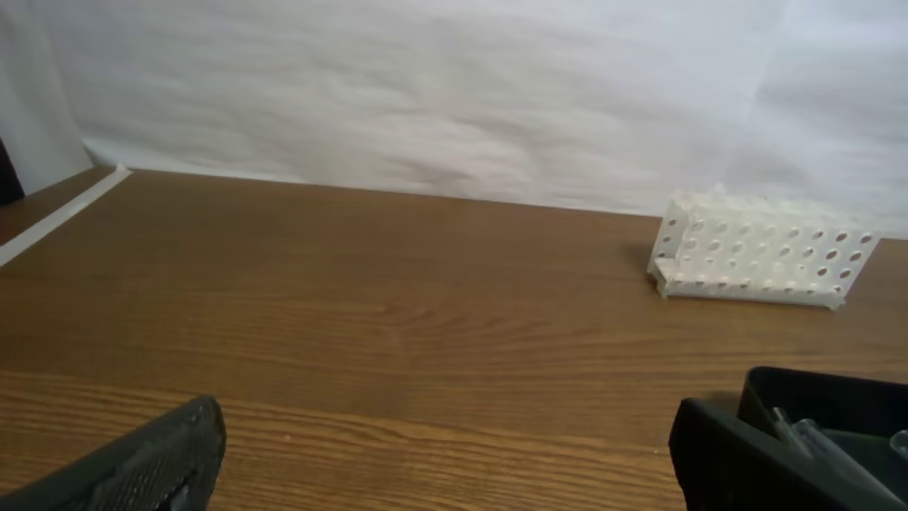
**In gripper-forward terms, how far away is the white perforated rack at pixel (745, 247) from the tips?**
0.341 m

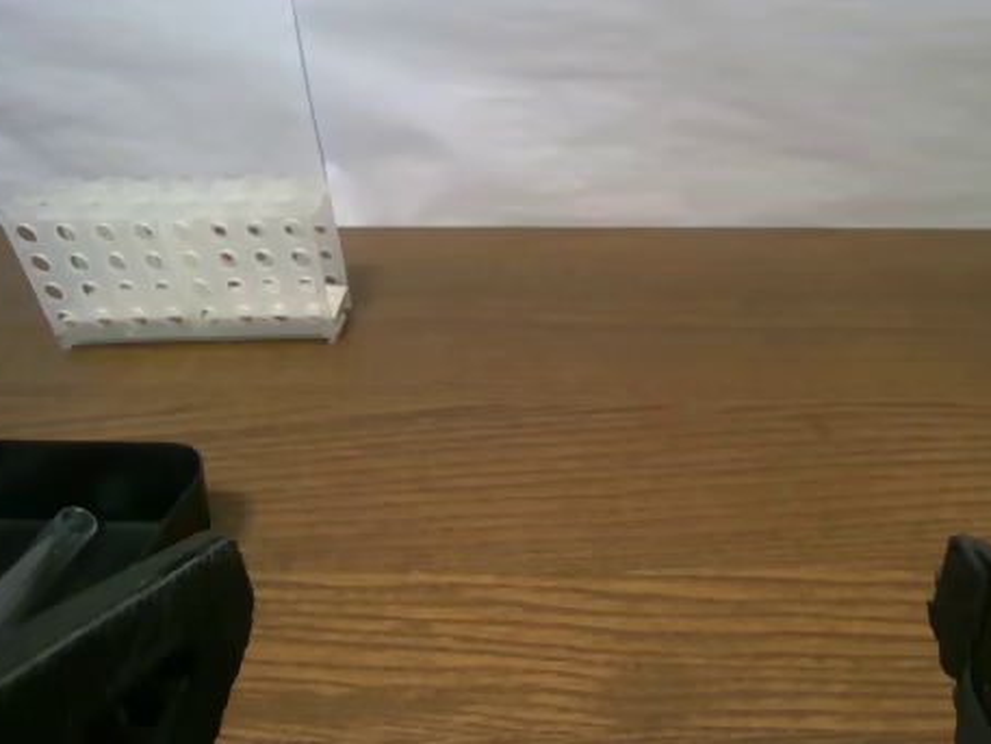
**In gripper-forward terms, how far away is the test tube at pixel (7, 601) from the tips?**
0.130 m

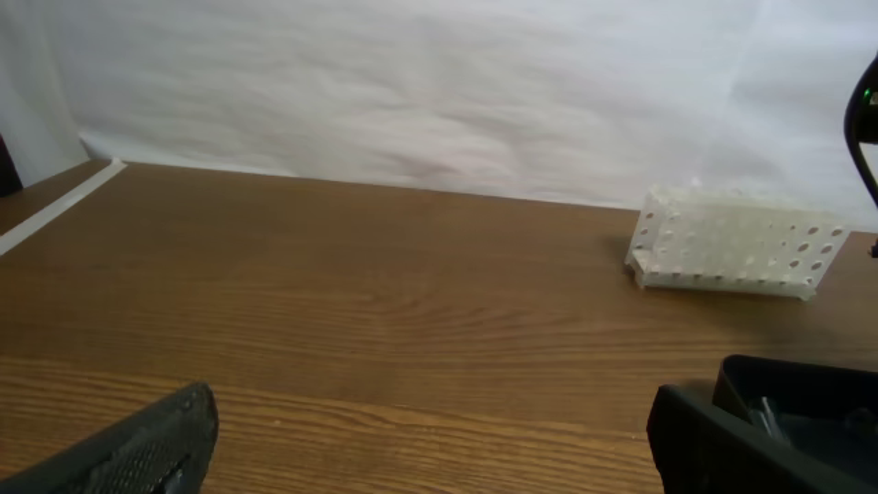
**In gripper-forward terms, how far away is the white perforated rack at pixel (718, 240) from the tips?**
0.341 m

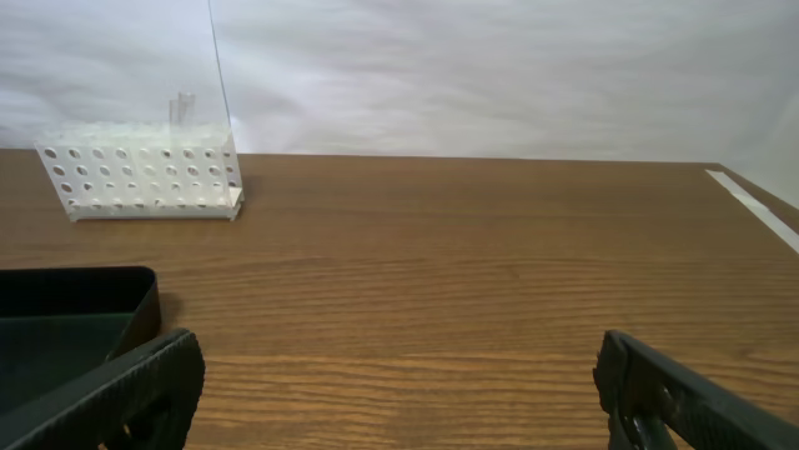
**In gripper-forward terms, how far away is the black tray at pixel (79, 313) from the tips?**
0.180 m

